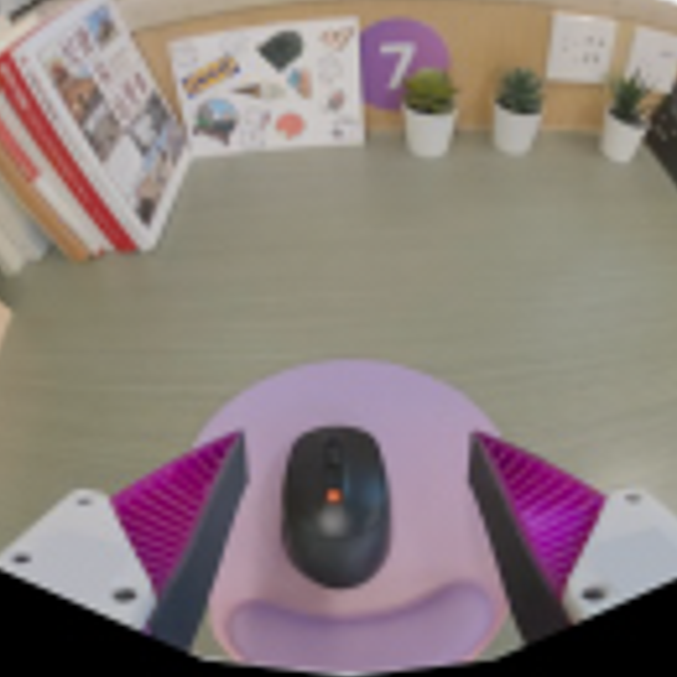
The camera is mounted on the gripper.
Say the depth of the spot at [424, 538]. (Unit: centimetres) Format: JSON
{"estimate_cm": 27.1}
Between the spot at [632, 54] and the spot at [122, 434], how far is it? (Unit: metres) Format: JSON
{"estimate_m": 0.679}
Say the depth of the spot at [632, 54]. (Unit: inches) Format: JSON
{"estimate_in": 15.3}
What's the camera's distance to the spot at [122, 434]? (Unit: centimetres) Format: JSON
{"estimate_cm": 32.7}
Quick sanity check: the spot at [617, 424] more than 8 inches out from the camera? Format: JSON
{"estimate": true}
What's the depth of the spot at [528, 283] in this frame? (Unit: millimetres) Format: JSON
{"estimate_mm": 375}
